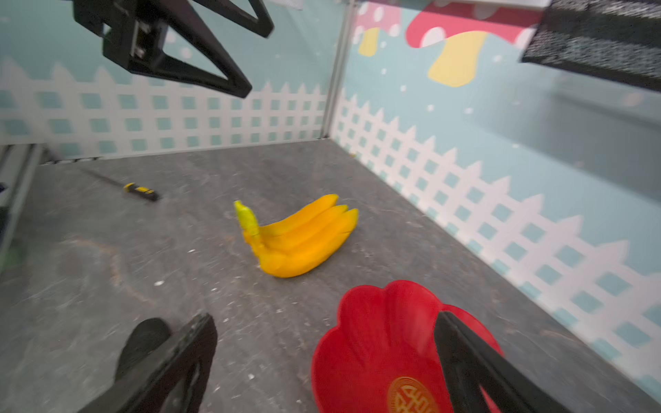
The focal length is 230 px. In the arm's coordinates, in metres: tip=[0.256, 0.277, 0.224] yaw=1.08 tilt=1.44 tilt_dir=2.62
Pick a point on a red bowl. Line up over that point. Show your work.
Red bowl: pixel (377, 370)
Where the gripper would land: below the picture
Error right in the picture: about 0.116 m
Error up in the picture: about 0.071 m
Picture right, in the arm's axes = (cos(yaw), sin(yaw)) = (cos(1.08), sin(1.08)) = (0.471, 0.882)
Picture up, in the arm's axes = (-sin(yaw), cos(yaw)) = (-0.882, 0.471)
Move = error right * picture right + error up * picture up = 0.116 * (0.471, 0.882) + 0.071 * (-0.882, 0.471) = (-0.008, 0.136) m
Target = tip + move = (0.256, 0.277) + (-0.008, 0.136) = (0.248, 0.413) m
Distance to move = sqrt((-0.008)^2 + 0.136^2) = 0.136 m
Lined up before moving (within 0.02 m)? 0.136 >= 0.02, so no
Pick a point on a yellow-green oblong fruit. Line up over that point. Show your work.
Yellow-green oblong fruit: pixel (281, 227)
Where the gripper would land: below the picture
Error right in the picture: about -0.033 m
Error up in the picture: about 0.259 m
Picture right, in the arm's axes = (cos(yaw), sin(yaw)) = (cos(1.08), sin(1.08)) = (0.471, 0.882)
Picture up, in the arm's axes = (-sin(yaw), cos(yaw)) = (-0.882, 0.471)
Move = error right * picture right + error up * picture up = -0.033 * (0.471, 0.882) + 0.259 * (-0.882, 0.471) = (-0.244, 0.093) m
Target = tip + move = (0.256, 0.277) + (-0.244, 0.093) = (0.012, 0.370) m
Distance to move = sqrt((-0.244)^2 + 0.093^2) = 0.261 m
Lined up before moving (within 0.02 m)? 0.261 >= 0.02, so no
